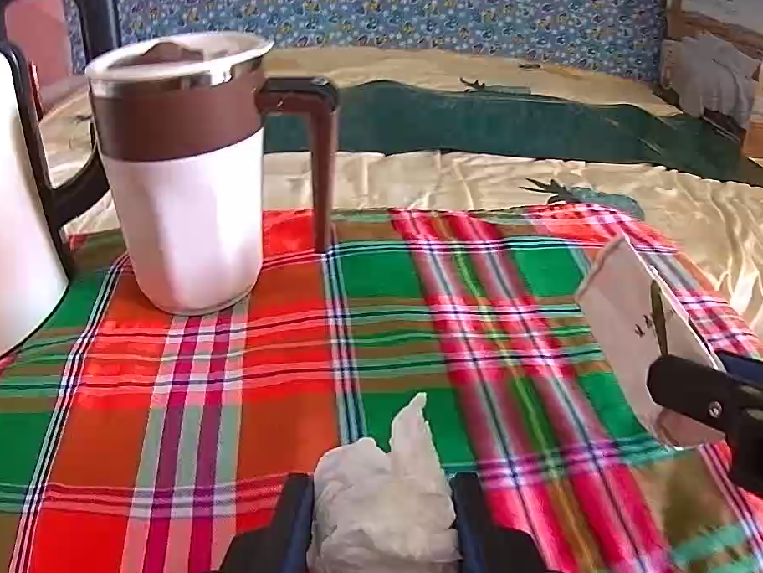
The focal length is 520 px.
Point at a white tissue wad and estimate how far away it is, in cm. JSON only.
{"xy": [383, 537], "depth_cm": 9.4}
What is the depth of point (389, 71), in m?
1.04
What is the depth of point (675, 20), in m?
1.01
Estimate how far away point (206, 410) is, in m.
0.21
